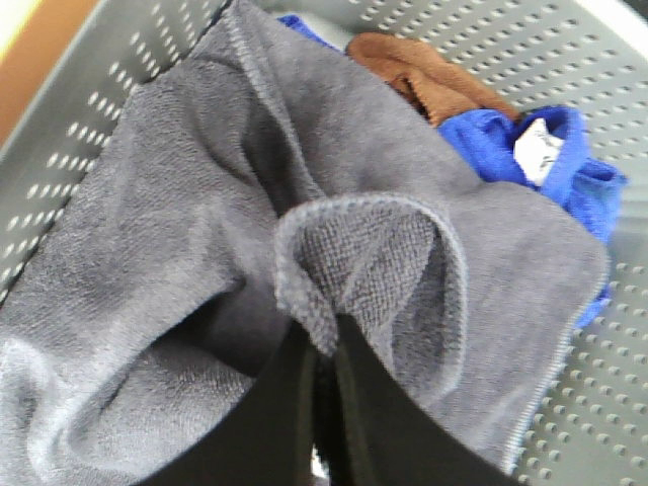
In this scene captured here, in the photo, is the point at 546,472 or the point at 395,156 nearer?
the point at 395,156

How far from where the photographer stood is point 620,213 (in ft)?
0.913

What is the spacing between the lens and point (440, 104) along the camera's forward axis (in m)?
0.259

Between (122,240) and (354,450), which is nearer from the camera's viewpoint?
(354,450)

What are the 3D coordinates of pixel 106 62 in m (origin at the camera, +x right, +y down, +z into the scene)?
(-0.058, -0.043, 0.137)

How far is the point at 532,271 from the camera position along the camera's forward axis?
23.6 cm

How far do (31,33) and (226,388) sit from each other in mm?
116

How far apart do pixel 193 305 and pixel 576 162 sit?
0.194m

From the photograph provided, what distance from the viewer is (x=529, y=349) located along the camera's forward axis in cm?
25.4

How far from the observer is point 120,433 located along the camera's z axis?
0.174 metres

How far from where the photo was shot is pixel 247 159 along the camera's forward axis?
0.187m

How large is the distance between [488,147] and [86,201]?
0.184m

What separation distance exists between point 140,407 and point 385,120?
0.146m

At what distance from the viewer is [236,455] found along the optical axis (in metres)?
0.065

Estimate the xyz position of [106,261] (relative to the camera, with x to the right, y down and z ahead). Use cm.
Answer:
(-7.2, 1.4, 16.7)

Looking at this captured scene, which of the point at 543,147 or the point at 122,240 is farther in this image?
the point at 543,147

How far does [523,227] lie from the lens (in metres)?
0.222

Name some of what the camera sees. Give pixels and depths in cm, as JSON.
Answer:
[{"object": "grey basket", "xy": [597, 406], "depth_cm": 24.3}, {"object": "bright blue cloth", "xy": [567, 163], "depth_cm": 24.2}, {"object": "brown cloth", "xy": [425, 71], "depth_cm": 26.3}, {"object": "towel", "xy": [183, 254], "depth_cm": 16.4}]
